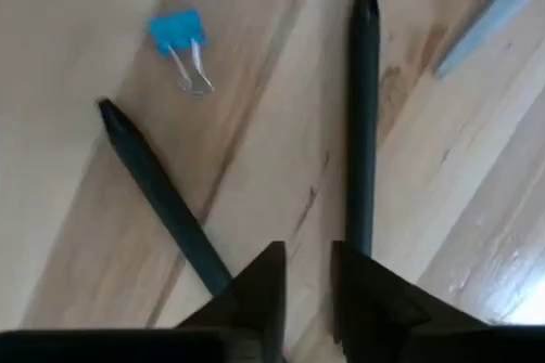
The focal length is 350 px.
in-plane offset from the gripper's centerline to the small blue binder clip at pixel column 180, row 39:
Left 4 centimeters, up 6 centimeters
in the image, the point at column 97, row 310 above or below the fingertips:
Below
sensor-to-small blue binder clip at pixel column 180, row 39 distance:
11 centimeters
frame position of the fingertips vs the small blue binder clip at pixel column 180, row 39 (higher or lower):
Lower
